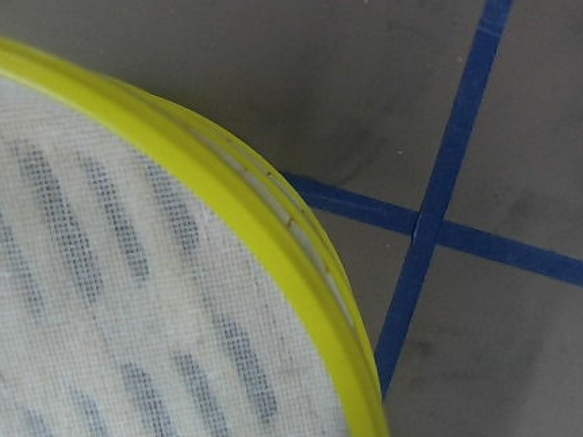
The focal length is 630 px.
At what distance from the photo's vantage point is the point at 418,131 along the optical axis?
0.237 meters

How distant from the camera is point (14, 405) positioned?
164 mm

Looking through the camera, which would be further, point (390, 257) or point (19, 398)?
point (390, 257)

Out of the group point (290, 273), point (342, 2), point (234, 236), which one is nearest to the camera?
point (290, 273)

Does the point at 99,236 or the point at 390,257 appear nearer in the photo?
the point at 99,236

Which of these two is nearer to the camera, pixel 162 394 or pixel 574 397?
pixel 162 394

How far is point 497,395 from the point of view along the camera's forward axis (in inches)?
9.64

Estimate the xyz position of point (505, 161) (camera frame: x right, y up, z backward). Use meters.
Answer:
(0.082, 0.022, -0.236)

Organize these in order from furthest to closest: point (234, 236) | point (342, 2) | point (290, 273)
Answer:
point (342, 2), point (234, 236), point (290, 273)

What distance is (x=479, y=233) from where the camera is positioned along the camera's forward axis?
0.239 m

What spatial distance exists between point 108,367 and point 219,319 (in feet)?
0.105

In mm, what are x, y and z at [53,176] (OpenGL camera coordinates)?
(-56, 10, -153)

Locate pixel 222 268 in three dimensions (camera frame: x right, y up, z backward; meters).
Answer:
(-0.017, -0.012, -0.153)

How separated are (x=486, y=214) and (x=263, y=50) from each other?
0.105 meters

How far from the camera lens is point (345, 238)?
0.241 metres

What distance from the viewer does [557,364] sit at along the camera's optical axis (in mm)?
243

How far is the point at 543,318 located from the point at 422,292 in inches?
1.96

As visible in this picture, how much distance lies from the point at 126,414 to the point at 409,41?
0.162m

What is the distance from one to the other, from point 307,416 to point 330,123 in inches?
4.68

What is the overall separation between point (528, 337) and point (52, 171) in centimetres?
18.5

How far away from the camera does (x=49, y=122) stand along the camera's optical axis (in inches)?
5.84

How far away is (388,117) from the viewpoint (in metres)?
0.236

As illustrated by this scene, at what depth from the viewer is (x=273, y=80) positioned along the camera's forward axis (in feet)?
0.777
